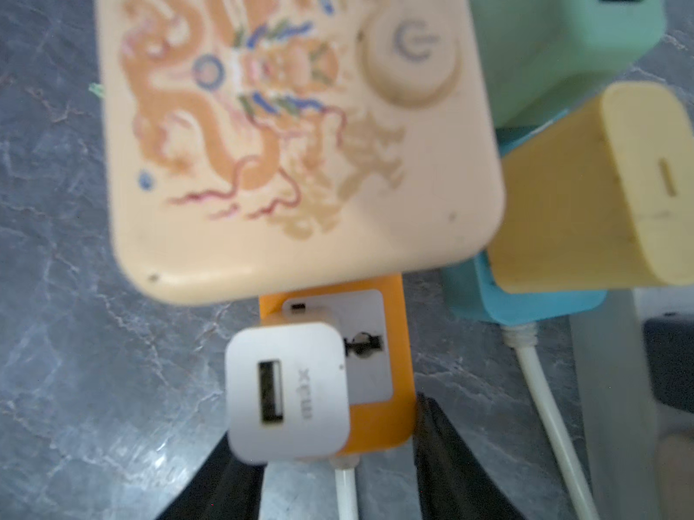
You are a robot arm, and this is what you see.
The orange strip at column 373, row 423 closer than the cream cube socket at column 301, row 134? No
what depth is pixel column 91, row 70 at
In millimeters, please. 121 mm
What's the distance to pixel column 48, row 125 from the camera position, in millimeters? 117 mm
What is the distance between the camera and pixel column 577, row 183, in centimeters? 6.8 cm
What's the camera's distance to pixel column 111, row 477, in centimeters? 10.8 cm
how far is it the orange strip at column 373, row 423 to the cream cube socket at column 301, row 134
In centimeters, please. 8.0 cm
